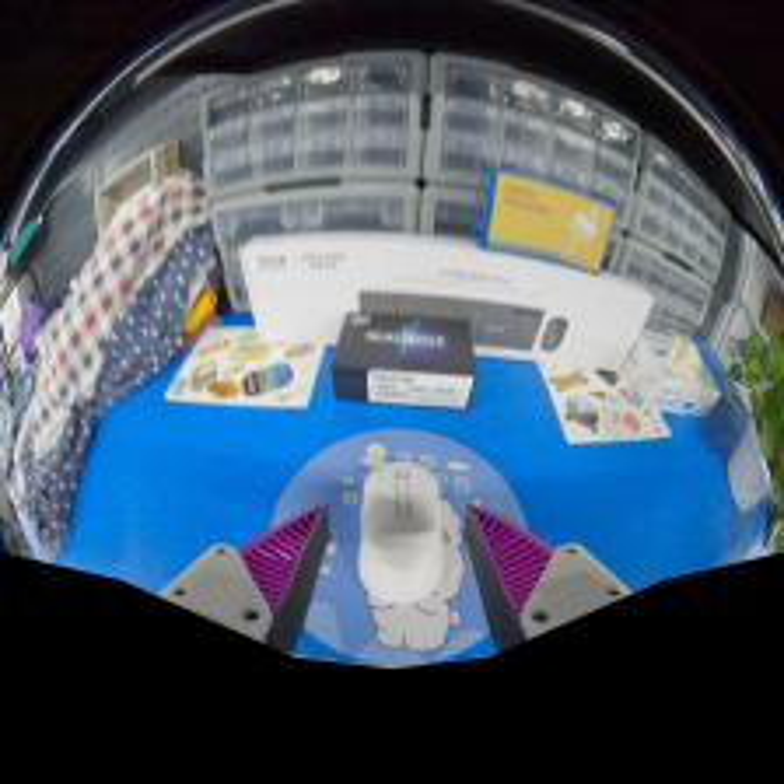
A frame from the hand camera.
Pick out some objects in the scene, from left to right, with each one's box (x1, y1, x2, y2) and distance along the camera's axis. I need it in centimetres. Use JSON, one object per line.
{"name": "sticker sheet", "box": [164, 326, 322, 410], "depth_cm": 36.2}
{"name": "clear plastic storage drawer", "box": [210, 186, 420, 312], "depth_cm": 31.7}
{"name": "white keyboard box", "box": [242, 231, 654, 371], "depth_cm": 32.9}
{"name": "round blue mouse pad", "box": [273, 430, 525, 668], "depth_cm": 17.4}
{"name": "black box", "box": [332, 315, 476, 410], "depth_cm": 30.0}
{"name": "white computer mouse", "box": [357, 462, 444, 602], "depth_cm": 18.0}
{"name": "clear plastic storage drawer", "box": [420, 186, 476, 238], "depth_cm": 30.9}
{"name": "yellow and blue box", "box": [476, 168, 616, 270], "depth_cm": 24.5}
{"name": "sticker sheet", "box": [539, 364, 672, 444], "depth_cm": 32.6}

